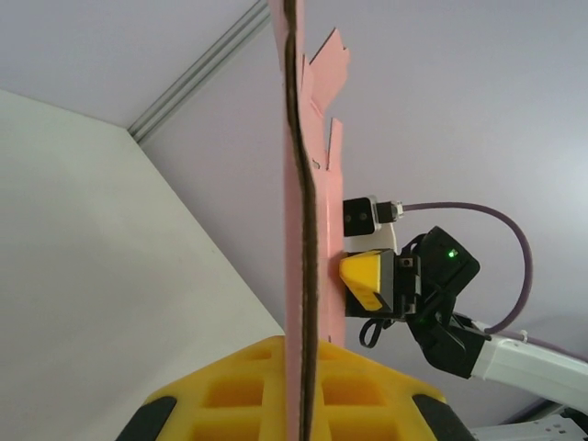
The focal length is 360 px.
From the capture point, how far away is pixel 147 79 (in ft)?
2.348

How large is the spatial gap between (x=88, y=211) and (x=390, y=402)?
52.7cm

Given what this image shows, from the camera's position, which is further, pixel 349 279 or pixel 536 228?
pixel 536 228

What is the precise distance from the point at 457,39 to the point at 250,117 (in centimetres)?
42.6

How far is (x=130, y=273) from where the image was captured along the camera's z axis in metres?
0.480

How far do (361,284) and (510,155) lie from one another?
54.3cm

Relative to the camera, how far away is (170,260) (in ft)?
1.912

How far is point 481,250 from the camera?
2.309 feet

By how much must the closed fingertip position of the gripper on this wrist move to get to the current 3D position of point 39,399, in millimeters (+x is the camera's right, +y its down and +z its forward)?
(-201, 107, 189)

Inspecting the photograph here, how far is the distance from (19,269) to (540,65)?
0.838 meters

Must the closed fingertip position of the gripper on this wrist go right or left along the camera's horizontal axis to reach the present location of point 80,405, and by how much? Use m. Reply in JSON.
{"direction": "left", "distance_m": 0.182}

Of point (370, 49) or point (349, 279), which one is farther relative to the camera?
point (370, 49)

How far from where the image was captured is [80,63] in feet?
1.890

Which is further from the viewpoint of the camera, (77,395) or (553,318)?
(553,318)

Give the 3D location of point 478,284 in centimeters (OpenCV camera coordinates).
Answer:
(37.3, 12.7, 71.2)

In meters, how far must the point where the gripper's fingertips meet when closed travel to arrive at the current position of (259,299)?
0.688

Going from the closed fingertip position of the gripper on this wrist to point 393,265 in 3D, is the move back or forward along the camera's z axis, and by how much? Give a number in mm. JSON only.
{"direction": "forward", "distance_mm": 254}

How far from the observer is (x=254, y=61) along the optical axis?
0.762 metres

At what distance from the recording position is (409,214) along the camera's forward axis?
0.721 metres

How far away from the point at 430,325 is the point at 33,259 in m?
0.431

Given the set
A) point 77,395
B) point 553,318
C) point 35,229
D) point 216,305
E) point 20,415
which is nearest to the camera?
point 20,415

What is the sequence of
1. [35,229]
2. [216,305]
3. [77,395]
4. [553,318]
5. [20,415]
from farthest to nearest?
[553,318] > [216,305] > [35,229] > [77,395] > [20,415]

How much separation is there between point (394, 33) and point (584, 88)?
1.145 feet

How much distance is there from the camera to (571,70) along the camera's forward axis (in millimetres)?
633

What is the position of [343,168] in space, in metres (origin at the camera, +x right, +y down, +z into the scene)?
(0.106, -0.105, 0.729)

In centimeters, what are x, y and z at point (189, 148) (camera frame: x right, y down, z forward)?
(-22.5, -16.1, 80.1)

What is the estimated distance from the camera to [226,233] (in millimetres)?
793
